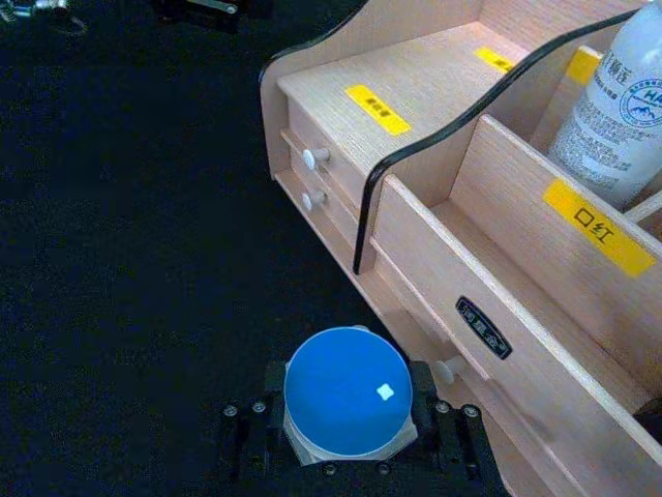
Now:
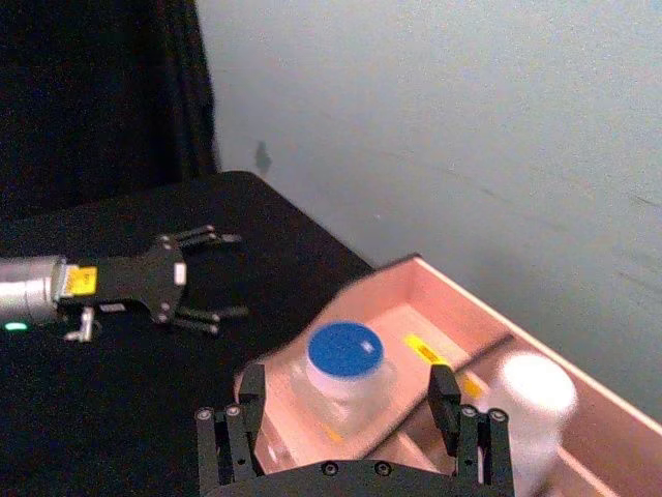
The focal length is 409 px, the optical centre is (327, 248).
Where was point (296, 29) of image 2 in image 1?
out of view
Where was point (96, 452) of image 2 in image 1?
[104, 180]
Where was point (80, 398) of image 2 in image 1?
[79, 133]
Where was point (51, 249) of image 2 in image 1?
out of view
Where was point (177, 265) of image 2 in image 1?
out of view
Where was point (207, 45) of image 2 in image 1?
out of view
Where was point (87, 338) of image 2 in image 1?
[67, 9]
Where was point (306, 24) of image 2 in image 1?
out of view
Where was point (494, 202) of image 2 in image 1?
out of view
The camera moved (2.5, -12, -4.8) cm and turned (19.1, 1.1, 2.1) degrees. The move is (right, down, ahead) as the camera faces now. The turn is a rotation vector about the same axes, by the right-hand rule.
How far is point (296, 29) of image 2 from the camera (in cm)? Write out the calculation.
In image 1: out of view, so can't triangulate
Depth by eye ≈ 56.9 cm
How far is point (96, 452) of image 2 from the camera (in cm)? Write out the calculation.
In image 1: (104, 180)
Lens distortion: small
With the camera's turn undone = (104, 180) rotated by (-19.1, -1.1, -2.1) degrees = (93, 326)
Shift in y = 326 − 452 = -126 px
Pixels from centre = 326 − 248 = 78 px
Depth = (focal length × move down − pixels from centre × move ahead) / shift = (409 × (-12) − 78 × (-4.8)) / (-126) = (-4908 − (-374.4)) / (-126) = -4533.6 / (-126) = 36.0 cm
